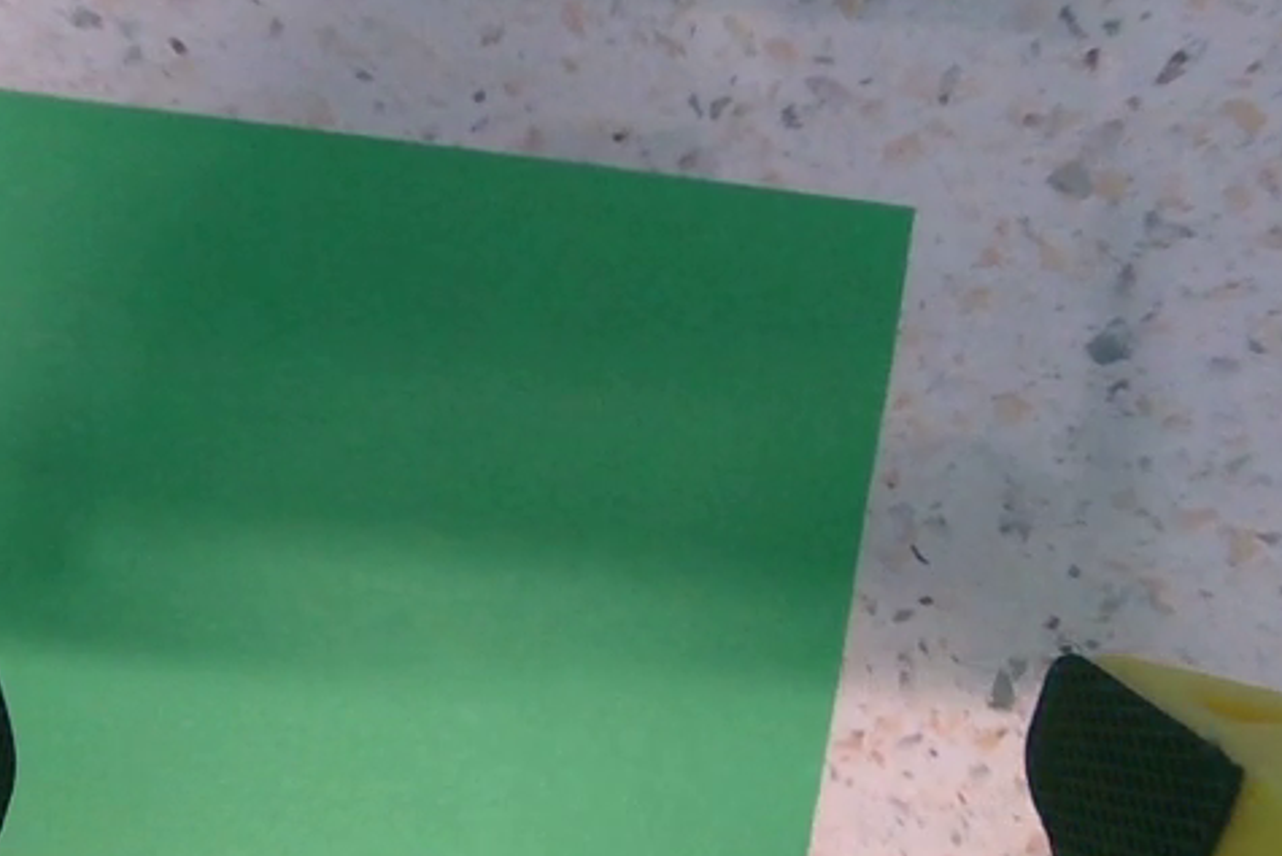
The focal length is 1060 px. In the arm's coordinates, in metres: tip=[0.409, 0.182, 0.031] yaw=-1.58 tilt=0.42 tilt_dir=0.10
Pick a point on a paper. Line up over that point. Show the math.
Paper: at (379, 498)
Going straight down, the gripper lands at: (524, 639)
Error right in the picture ≈ -0.015 m
Error up in the picture ≈ 0.015 m
Picture right, in the arm's axes = (cos(yaw), sin(yaw)) = (cos(-1.58), sin(-1.58)) = (-0.009, -1.000)
Picture up, in the arm's axes = (-sin(yaw), cos(yaw)) = (1.000, -0.009)
Move = error right × picture right + error up × picture up = -0.015 × (-0.009, -1.000) + 0.015 × (1.000, -0.009) = (0.015, 0.015) m
Target = tip + move = (0.409, 0.182) + (0.015, 0.015) = (0.424, 0.197) m
Length of the move = √(0.015² + 0.015²) = 0.021 m
Lined up before the move (within 0.02 m)? 0.021 ≥ 0.02, so no
